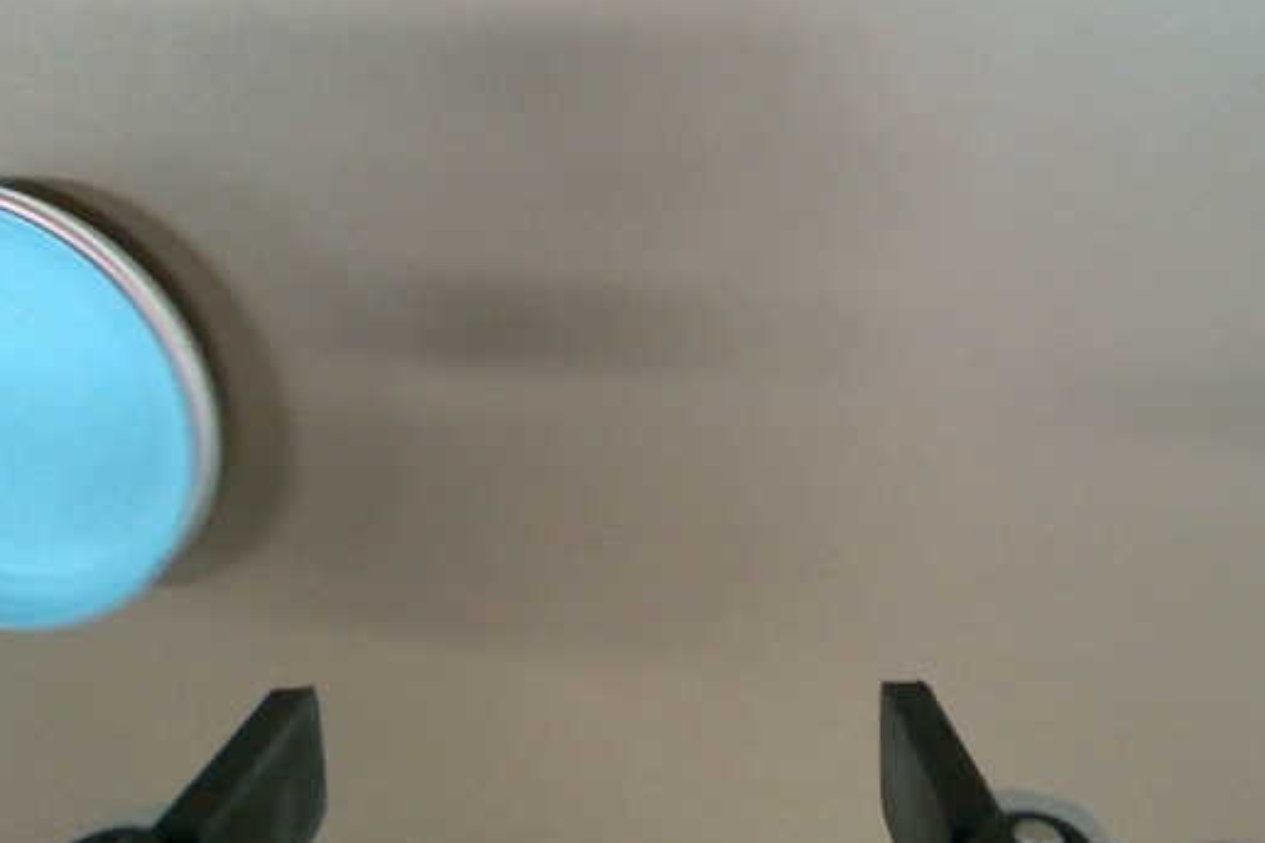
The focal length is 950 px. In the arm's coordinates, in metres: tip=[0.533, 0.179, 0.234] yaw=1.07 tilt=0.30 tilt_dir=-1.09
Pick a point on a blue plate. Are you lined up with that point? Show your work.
Blue plate: pixel (15, 405)
Where the gripper would land: (733, 294)
Offset right in the picture: about -0.323 m
Offset up in the picture: about -0.057 m
Picture right, in the arm's axes = (cos(yaw), sin(yaw)) = (cos(1.07), sin(1.07)) = (0.480, 0.877)
Picture up, in the arm's axes = (-sin(yaw), cos(yaw)) = (-0.877, 0.480)
Move = offset right * picture right + offset up * picture up = -0.323 * (0.480, 0.877) + (-0.057) * (-0.877, 0.480) = (-0.105, -0.311) m
New position = tip + move = (0.533, 0.179) + (-0.105, -0.311) = (0.428, -0.132) m
Distance to move = sqrt((-0.105)^2 + (-0.311)^2) = 0.328 m
Lined up (within 0.02 m)? 0.328 >= 0.02, so no
